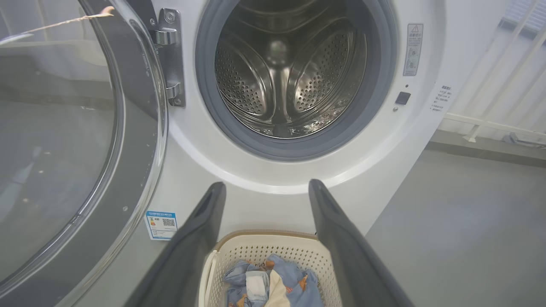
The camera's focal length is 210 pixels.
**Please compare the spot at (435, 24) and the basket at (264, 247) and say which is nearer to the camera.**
spot at (435, 24)

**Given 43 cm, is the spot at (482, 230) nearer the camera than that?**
No.

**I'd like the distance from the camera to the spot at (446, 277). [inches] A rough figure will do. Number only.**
23

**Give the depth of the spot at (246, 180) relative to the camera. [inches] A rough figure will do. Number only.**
18

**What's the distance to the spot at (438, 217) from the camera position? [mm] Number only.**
805

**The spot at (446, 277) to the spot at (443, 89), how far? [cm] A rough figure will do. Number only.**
57

